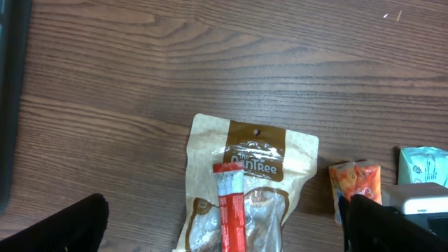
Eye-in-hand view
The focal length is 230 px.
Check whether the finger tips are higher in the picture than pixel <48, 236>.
Yes.
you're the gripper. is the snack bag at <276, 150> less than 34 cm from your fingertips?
Yes.
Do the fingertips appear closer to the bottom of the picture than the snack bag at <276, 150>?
Yes.
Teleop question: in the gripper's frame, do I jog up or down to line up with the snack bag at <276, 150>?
Down.
